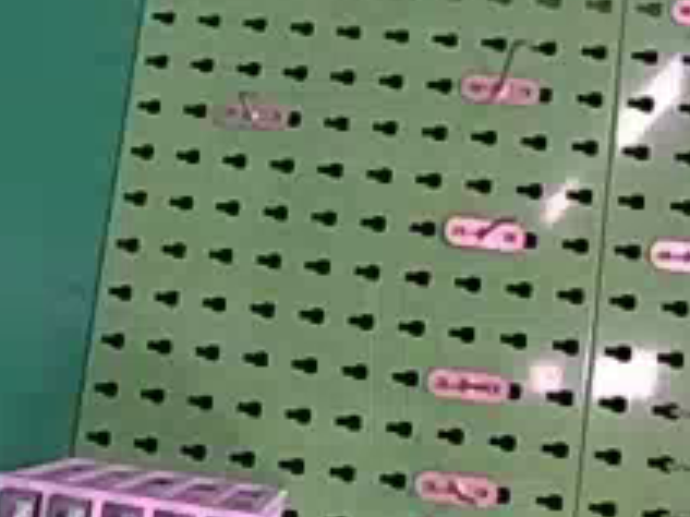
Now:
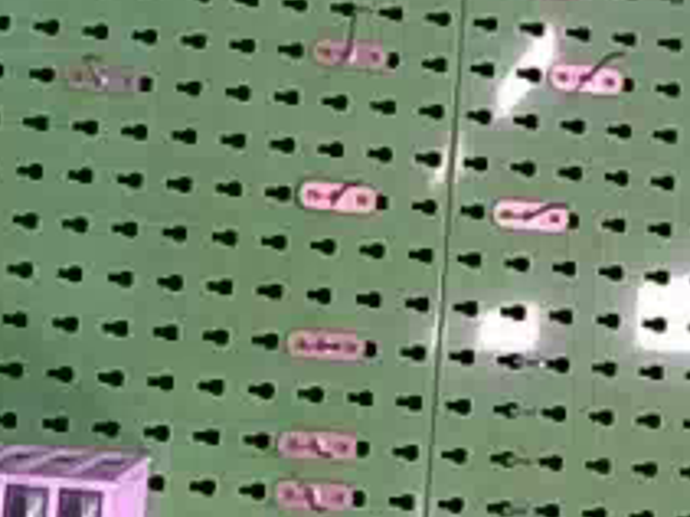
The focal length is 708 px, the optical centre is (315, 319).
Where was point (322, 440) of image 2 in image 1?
[460, 483]
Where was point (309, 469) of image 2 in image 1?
[446, 513]
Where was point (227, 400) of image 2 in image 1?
[364, 437]
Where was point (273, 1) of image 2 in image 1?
[422, 38]
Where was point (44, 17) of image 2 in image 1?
[199, 56]
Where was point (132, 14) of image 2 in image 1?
[284, 52]
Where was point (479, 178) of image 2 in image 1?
[635, 217]
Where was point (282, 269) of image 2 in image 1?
[425, 306]
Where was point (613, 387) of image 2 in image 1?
out of view
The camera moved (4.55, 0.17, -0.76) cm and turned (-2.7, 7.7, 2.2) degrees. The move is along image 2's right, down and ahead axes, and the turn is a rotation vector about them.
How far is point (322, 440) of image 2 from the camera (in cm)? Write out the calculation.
Same point in image 1: (460, 483)
Lens distortion: small
With the camera's turn undone = (460, 483) rotated by (2.7, -7.7, -2.2) degrees = (367, 442)
Disparity in x = 367 - 322 = 45 px
Pixels from centre = 367 - 315 = 52 px
Depth = (focal length * move right - pixels from centre * move ahead) / disparity = (708 * 4.55 - 52 * (-0.76)) / 45 = (3221.4 - (-39.52)) / 45 = 3260.92 / 45 = 72.5 cm
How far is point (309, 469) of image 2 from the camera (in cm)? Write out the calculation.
Same point in image 1: (446, 513)
Lens distortion: small
With the camera's turn undone = (446, 513) rotated by (2.7, -7.7, -2.2) degrees = (355, 472)
Disparity in x = 355 - 309 = 46 px
Pixels from centre = 355 - 315 = 40 px
Depth = (focal length * move right - pixels from centre * move ahead) / disparity = (708 * 4.55 - 40 * (-0.76)) / 46 = (3221.4 - (-30.4)) / 46 = 3251.8 / 46 = 70.7 cm
